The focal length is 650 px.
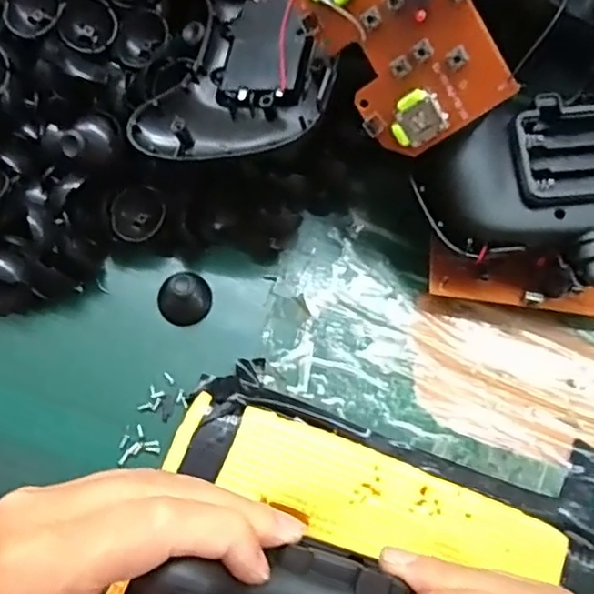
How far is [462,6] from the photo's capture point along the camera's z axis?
27.2cm

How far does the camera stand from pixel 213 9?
31.8 cm

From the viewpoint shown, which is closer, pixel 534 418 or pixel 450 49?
pixel 450 49

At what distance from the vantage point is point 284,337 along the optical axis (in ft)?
1.049

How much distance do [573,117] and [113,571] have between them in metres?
0.271

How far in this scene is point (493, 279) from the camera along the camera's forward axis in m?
0.325

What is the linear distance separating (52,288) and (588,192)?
24.8 centimetres

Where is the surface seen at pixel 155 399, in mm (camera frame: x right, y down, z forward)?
(-69, 50, 301)

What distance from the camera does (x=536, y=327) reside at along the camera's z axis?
0.332 meters

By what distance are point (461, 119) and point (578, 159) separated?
5.9 cm

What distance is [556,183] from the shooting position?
0.301m

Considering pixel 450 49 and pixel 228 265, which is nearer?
pixel 450 49

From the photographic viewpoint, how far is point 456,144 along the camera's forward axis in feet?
1.007

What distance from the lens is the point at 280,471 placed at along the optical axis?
28.1 centimetres

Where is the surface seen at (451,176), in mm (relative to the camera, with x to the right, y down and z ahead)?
(66, -51, 304)

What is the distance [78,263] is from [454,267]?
184mm

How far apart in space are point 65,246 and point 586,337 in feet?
0.844

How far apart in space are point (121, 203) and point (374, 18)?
13.9 centimetres

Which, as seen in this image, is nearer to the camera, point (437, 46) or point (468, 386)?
point (437, 46)

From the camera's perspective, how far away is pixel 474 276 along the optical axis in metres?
0.326

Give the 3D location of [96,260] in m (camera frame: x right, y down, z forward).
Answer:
(-0.102, -0.018, 0.321)
